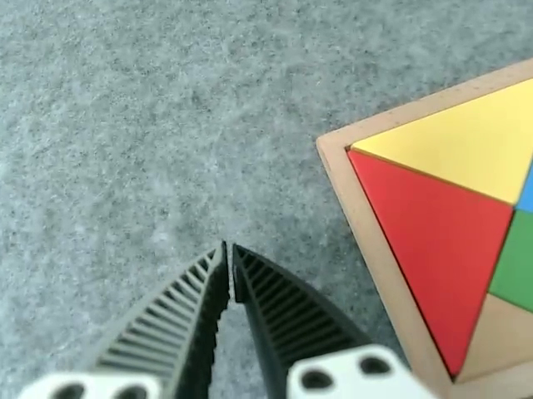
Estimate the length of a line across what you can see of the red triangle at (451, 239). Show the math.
Physical size ≈ 4.8 cm
Edges: (399, 264), (511, 212)
Size in pixels = √((511 − 399)² + (264 − 212)²) = 123 px
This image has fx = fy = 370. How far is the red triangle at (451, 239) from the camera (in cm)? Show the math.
Depth = focal length × physical size ÷ size in pixels = 370 × 4.8 ÷ 123 = 14.4 cm
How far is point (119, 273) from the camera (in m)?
0.178
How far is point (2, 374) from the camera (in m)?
0.172
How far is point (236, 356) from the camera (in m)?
0.157
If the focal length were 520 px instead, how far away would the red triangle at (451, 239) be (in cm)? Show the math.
Depth = focal length × physical size ÷ size in pixels = 520 × 4.8 ÷ 123 = 20.3 cm
